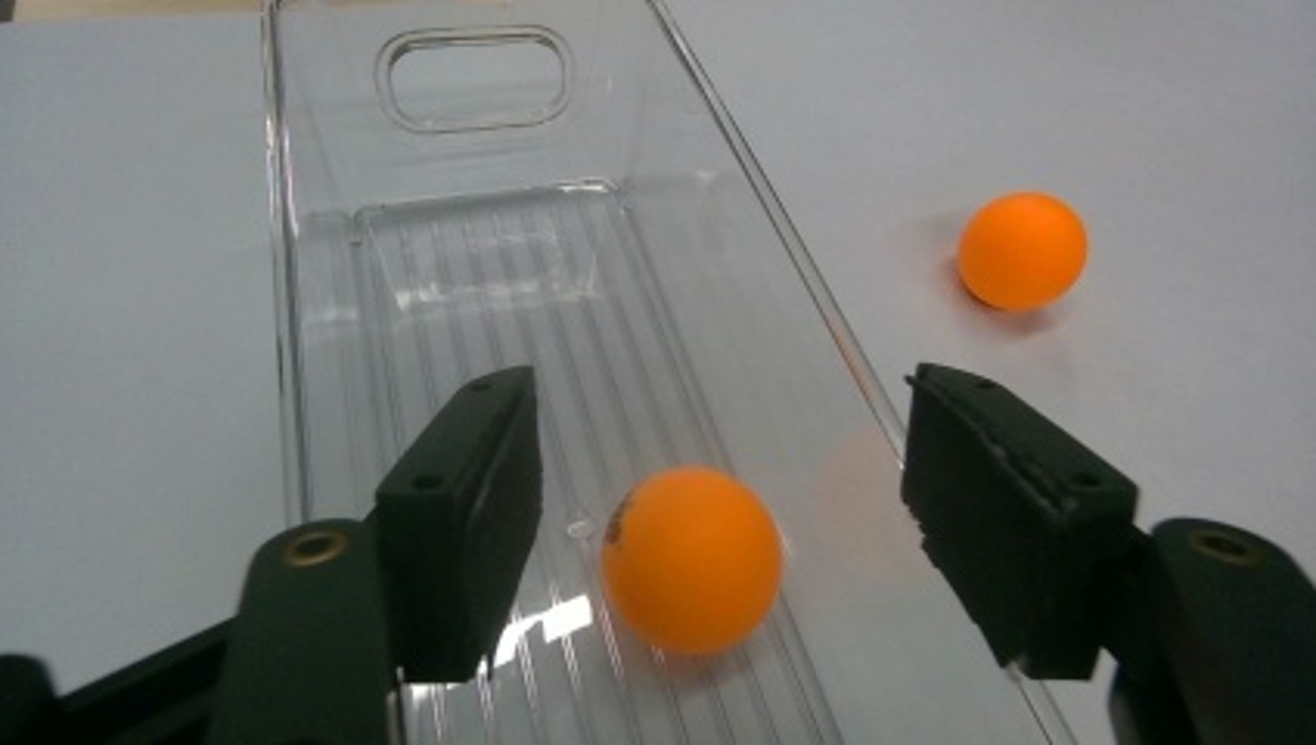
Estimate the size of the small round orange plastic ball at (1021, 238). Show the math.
True size ≈ 3.8 cm
Opposite edges: (1021, 194), (1021, 308)
Size in pixels = 308 - 194 = 114 px
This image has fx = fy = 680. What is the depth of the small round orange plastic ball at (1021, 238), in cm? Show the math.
Depth = focal length · true size / size in pixels = 680 · 3.8 / 114 = 22.7 cm
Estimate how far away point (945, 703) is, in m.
0.168
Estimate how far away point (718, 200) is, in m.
0.251
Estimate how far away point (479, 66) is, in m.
0.269
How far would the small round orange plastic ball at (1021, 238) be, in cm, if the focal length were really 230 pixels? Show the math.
Depth = focal length · true size / size in pixels = 230 · 3.8 / 114 = 7.7 cm
